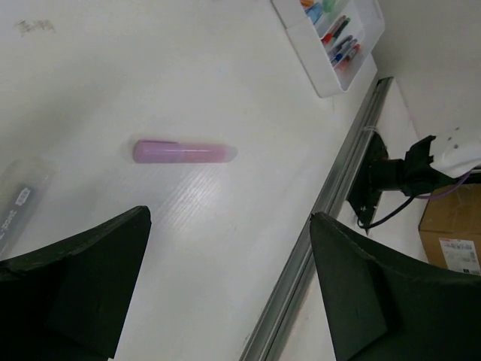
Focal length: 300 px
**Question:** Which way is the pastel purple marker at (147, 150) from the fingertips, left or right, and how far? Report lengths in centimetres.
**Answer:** left 8.2 centimetres

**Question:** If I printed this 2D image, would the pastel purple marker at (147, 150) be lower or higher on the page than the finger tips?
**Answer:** higher

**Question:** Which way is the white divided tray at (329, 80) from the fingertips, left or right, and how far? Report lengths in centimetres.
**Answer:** right 14.6 centimetres

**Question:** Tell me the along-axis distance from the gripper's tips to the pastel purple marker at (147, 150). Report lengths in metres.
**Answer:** about 0.117 metres

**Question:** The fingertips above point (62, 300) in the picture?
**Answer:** yes

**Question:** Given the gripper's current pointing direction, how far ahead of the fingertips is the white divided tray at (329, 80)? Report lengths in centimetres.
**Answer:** about 34.5 centimetres

